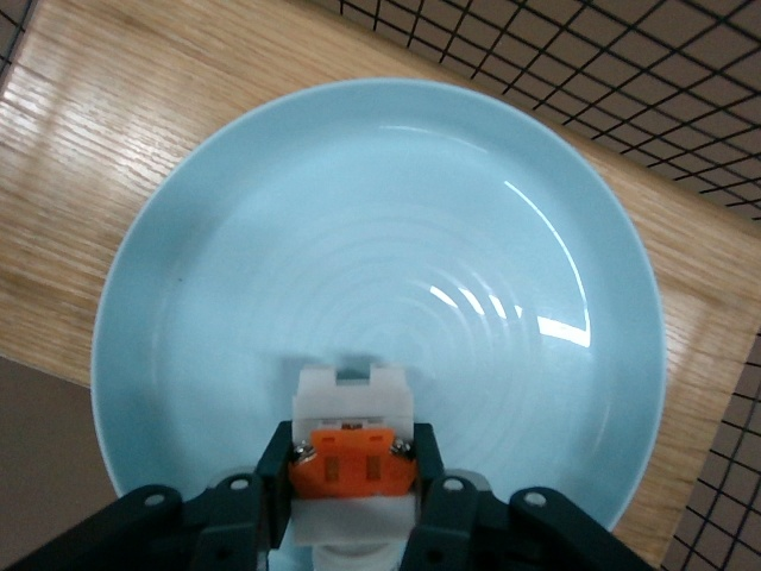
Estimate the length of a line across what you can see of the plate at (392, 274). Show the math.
Actual span ~ 18.1 cm
Edges: (108, 275), (663, 316)
Span in the image = sqrt((663 - 108)**2 + (316 - 275)**2) = 557 px
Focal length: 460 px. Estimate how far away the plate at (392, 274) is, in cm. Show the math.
Distance from the camera = focal length * actual span / span in the image = 460 * 18.1 / 557 = 14.9 cm
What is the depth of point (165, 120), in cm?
15.4
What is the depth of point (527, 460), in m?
0.17
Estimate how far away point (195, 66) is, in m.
0.15
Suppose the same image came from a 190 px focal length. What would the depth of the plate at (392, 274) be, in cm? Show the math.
Distance from the camera = focal length * actual span / span in the image = 190 * 18.1 / 557 = 6.2 cm
